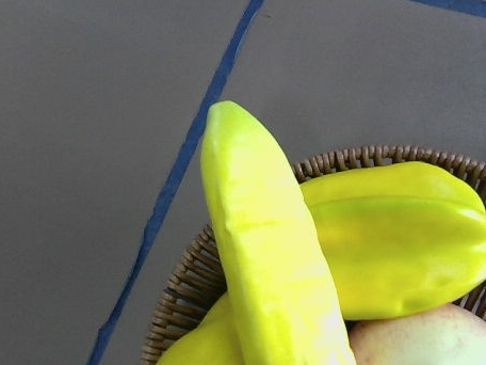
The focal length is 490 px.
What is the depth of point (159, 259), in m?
0.300
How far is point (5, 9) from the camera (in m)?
0.366
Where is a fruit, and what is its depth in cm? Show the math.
Pixel: (298, 359)
Edges: (230, 299), (330, 275)
Apparent span = √((330 - 230)² + (299 - 275)²) = 103 px
True span ≈ 3.6 cm
Depth = focal length × true span / apparent span = 490 × 3.6 / 103 = 17.1 cm
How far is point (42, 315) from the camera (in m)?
0.311
